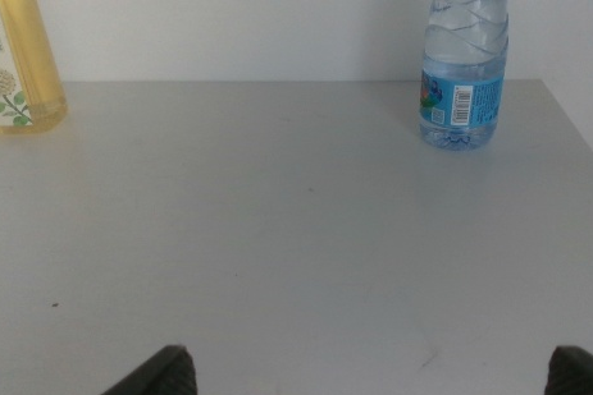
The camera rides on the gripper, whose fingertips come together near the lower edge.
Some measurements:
My fingers need to get to the bottle at [465, 33]. Left or right, up or down, forward or back, by how much each? [mm] Number only. Count right and down and forward as positive.
Answer:
[+82, -58, +349]
